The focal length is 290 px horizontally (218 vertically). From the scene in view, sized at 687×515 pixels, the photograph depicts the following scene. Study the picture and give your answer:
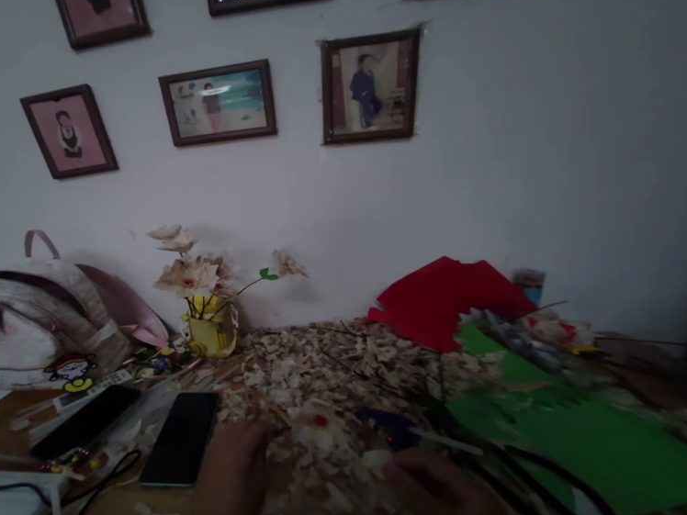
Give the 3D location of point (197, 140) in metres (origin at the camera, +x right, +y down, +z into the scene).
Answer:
(-0.274, -0.300, 0.495)

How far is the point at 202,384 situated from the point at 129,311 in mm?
307

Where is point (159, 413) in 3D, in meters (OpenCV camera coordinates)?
(-0.281, 0.329, 0.388)

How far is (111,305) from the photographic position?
54.8cm

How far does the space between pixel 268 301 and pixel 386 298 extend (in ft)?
0.841

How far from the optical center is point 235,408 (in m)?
0.422

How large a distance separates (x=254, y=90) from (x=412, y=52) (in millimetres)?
266

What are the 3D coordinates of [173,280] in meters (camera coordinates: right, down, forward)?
(-0.217, 0.041, 0.330)

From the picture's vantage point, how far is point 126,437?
1.118 feet

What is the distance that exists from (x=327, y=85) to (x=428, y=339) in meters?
0.640

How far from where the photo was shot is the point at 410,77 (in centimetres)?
53.2

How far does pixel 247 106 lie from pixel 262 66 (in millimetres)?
86

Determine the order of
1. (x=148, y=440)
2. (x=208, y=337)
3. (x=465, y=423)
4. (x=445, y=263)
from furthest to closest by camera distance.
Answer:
1. (x=445, y=263)
2. (x=208, y=337)
3. (x=465, y=423)
4. (x=148, y=440)

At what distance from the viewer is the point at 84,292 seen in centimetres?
42.2

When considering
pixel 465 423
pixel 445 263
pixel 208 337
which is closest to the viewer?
pixel 465 423

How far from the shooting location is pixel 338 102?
0.523 meters

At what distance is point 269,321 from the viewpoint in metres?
0.662

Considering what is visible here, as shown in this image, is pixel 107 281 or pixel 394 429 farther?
pixel 107 281

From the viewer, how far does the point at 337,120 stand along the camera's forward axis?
533mm

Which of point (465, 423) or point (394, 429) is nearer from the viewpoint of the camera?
point (394, 429)

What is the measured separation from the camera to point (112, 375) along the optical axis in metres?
0.443

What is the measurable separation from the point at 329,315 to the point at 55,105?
81.8 centimetres
